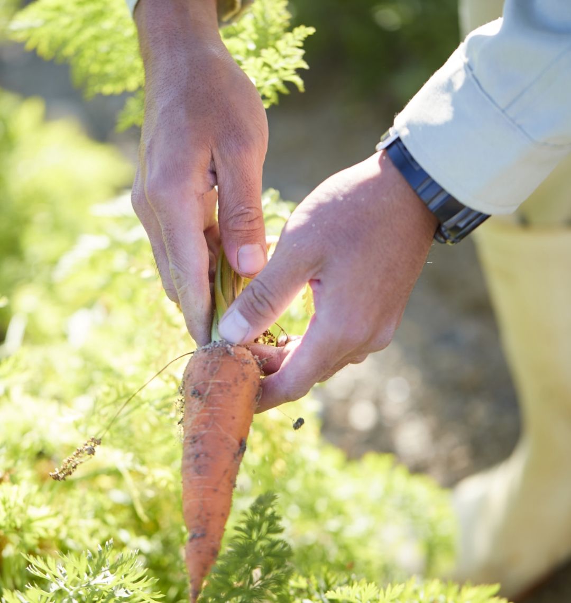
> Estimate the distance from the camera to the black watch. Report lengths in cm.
The distance from the camera to the black watch is 44 cm.
